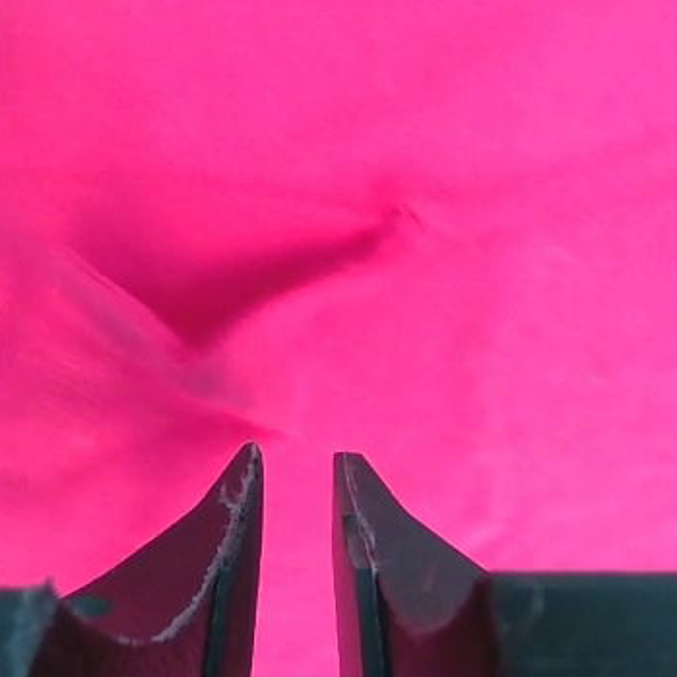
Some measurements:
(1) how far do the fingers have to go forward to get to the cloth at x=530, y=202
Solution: approx. 9.5 centimetres
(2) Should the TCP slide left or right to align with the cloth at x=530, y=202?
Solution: right
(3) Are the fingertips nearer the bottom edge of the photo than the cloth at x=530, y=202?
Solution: yes
